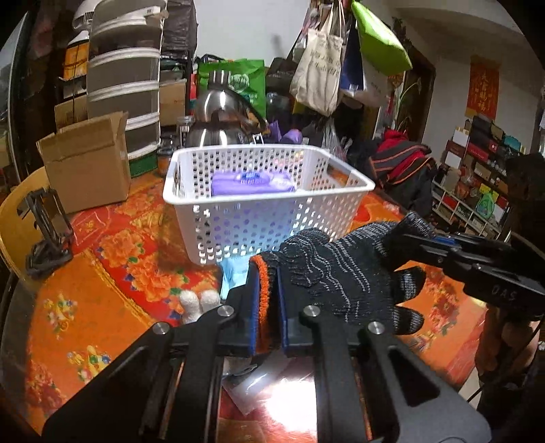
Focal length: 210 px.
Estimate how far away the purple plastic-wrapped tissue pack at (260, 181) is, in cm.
30.5
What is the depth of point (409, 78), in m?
1.62
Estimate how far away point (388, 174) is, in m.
0.79
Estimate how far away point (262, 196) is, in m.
0.23
